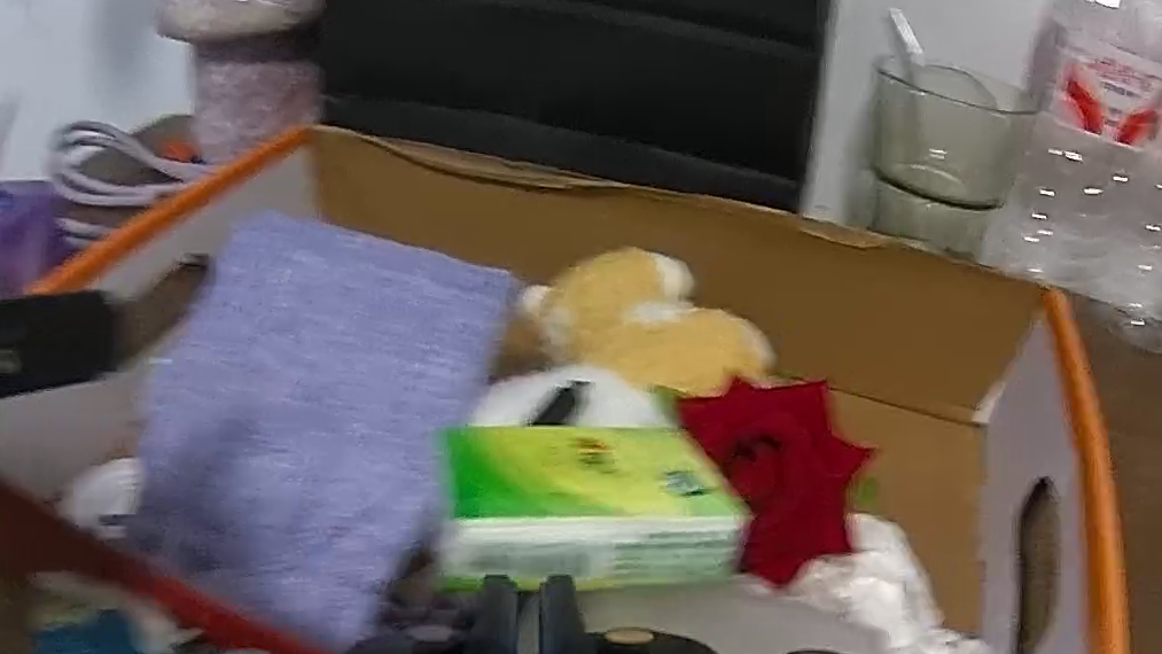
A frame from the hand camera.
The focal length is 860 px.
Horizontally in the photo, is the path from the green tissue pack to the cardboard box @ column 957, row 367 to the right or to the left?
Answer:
Right.
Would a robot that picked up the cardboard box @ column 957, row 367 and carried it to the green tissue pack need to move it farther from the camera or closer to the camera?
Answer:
Closer.
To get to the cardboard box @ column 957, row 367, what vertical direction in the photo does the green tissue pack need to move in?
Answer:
Up.
